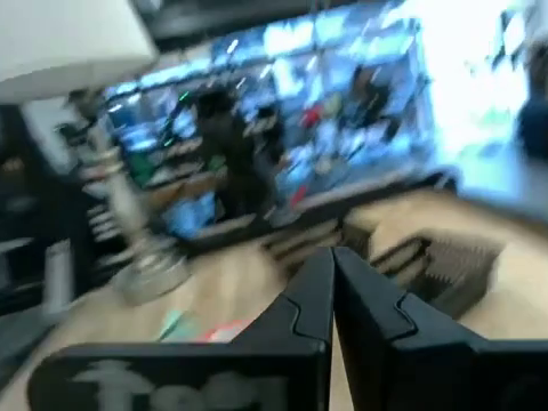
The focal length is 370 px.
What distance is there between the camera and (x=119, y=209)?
0.647 metres

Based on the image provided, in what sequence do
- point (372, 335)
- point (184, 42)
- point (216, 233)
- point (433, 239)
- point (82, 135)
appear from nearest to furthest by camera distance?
point (372, 335)
point (433, 239)
point (82, 135)
point (216, 233)
point (184, 42)

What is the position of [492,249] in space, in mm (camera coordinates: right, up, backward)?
(236, -47, -383)

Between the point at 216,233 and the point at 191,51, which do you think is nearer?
the point at 216,233

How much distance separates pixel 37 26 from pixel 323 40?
4022mm

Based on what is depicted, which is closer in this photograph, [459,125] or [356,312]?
[356,312]

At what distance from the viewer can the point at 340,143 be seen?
4301 mm

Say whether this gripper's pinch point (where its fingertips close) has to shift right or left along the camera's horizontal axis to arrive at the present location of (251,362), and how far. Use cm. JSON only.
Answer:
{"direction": "left", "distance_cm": 2.1}

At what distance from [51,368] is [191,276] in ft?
2.146

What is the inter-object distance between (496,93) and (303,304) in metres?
4.809

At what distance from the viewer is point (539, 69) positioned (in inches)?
130.28

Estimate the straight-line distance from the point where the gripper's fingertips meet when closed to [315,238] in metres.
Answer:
0.503

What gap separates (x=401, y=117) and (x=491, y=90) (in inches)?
40.82

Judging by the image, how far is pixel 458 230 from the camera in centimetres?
56.0

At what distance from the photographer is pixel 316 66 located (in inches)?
162.89

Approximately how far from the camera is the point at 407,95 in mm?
4146

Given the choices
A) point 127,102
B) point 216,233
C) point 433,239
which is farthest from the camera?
point 127,102

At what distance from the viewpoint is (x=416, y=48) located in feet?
13.188

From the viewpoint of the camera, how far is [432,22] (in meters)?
3.931

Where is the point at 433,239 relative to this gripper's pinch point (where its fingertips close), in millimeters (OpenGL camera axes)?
(180, -24, -343)

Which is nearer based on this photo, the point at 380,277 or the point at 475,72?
the point at 380,277

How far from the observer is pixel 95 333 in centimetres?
56.3

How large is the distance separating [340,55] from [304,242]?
3966 mm

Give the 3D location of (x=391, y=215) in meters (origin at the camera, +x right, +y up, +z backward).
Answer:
(0.223, -0.018, -0.694)

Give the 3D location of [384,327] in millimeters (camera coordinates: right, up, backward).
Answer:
(20, -22, -65)

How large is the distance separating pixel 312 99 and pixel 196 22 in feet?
4.852

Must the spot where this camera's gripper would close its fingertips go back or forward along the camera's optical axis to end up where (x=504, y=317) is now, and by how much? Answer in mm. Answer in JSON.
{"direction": "forward", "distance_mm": 245}
